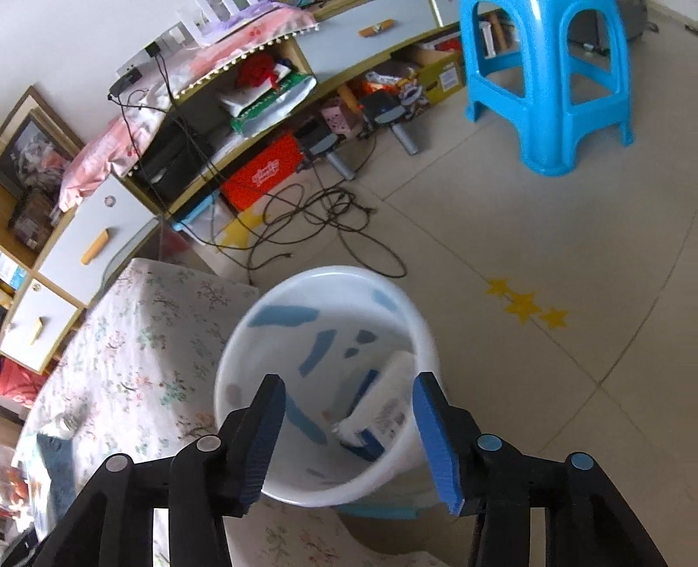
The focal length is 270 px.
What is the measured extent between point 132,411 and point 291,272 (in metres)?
0.450

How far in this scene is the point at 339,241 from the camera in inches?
24.82

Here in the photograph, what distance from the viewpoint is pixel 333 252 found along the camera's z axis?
0.624 meters

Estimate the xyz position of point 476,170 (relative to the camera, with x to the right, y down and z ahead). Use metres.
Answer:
(0.283, -0.271, 0.567)

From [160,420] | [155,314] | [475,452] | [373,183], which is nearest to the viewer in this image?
[475,452]

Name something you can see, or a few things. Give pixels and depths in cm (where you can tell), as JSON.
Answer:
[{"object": "bin", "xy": [271, 323], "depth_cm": 26.8}, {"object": "white tube", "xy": [380, 401]}, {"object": "low cabinet", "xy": [244, 144], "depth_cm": 63.1}]

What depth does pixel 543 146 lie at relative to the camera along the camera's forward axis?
1.439 ft

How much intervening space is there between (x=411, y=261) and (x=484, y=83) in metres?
0.441

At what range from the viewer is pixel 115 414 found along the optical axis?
0.874ft

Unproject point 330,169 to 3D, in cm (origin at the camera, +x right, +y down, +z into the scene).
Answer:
(-4.9, -33.9, 75.7)

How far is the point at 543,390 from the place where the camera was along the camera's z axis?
0.348m

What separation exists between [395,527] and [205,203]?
850 mm

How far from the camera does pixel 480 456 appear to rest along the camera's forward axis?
0.213 feet

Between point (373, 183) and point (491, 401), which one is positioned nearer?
point (491, 401)

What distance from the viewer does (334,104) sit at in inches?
28.57

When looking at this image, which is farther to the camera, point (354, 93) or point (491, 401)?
point (354, 93)

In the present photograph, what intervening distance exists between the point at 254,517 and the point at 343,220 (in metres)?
0.593

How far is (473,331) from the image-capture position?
43.7 centimetres
